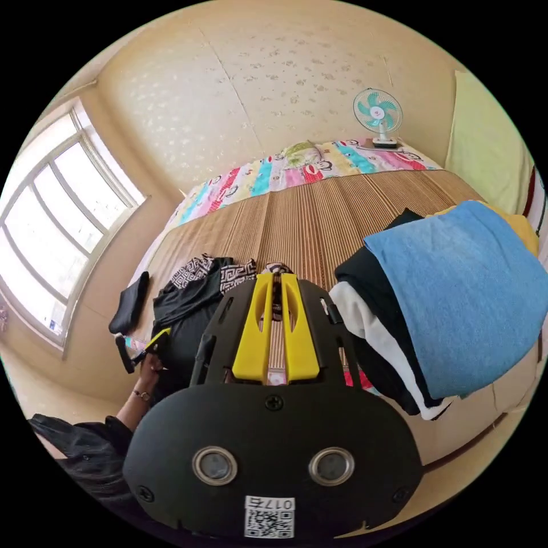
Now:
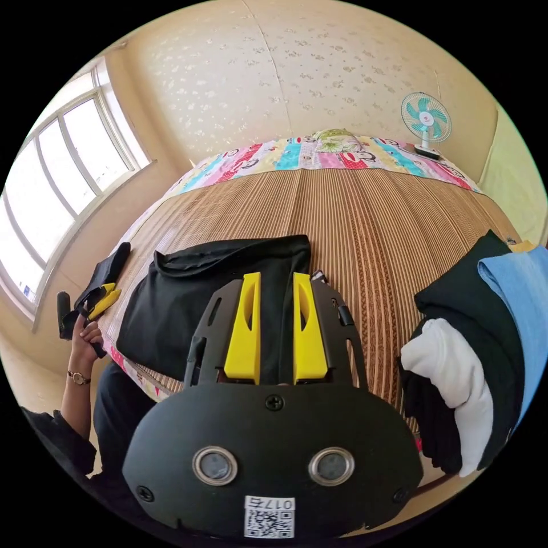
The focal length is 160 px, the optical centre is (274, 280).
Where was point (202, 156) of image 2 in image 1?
[190, 186]
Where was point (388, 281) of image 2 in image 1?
[322, 267]
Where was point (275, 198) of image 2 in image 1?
[251, 223]
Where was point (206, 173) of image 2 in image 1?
[198, 203]
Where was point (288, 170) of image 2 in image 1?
[260, 195]
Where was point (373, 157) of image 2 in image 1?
[330, 165]
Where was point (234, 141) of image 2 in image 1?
[216, 168]
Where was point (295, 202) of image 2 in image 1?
[265, 224]
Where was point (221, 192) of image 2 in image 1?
[212, 222]
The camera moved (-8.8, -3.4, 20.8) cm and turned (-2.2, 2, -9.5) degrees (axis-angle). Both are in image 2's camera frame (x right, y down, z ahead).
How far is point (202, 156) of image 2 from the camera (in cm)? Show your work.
In image 1: (190, 186)
Lens distortion: too large to triangulate
Depth by eye ≈ 133.1 cm
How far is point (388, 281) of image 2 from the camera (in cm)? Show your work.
In image 1: (322, 267)
Lens distortion: too large to triangulate
Depth by eye ≈ 26.8 cm
